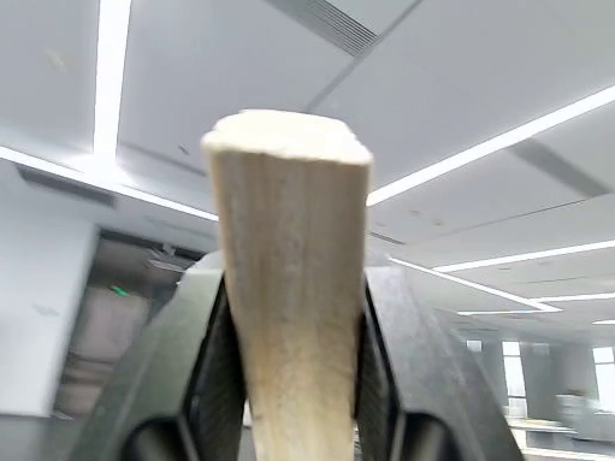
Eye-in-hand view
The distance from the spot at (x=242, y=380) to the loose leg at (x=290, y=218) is 3.8 cm.
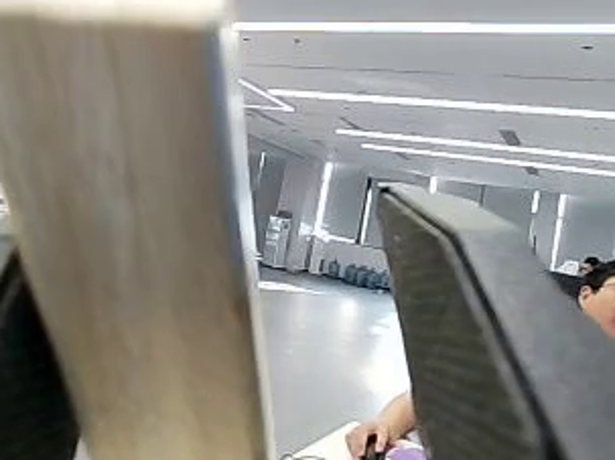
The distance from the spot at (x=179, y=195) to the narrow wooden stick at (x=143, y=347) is 2.0 cm.
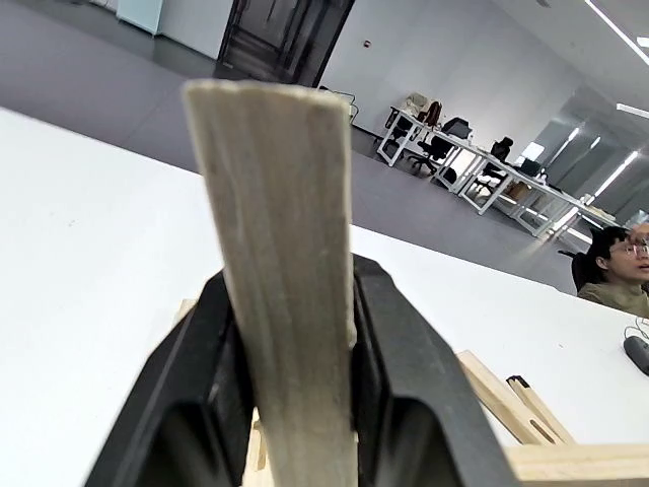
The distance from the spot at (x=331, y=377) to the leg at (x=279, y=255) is 3.0 cm.
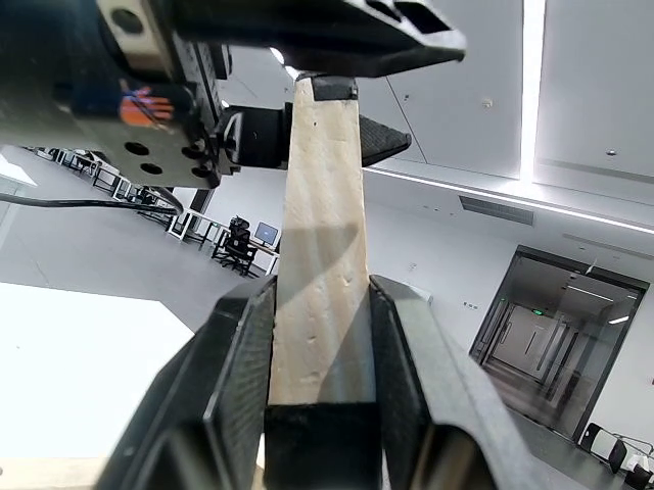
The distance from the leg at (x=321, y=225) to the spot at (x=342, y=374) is 4.7 cm.
